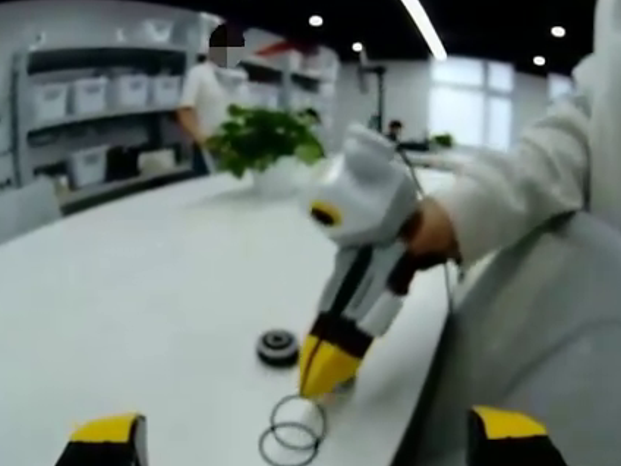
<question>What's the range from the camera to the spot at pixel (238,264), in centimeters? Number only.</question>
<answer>50</answer>
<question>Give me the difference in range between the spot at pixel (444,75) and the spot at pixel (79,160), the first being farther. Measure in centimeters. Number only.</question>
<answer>260</answer>
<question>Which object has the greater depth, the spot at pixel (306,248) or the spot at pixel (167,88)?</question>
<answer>spot at pixel (167,88)</answer>
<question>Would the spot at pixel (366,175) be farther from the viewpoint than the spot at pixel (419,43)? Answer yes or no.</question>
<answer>no</answer>
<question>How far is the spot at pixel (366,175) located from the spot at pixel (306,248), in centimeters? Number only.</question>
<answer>37</answer>
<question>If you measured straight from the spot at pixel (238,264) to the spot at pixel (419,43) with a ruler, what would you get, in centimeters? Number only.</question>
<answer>557</answer>
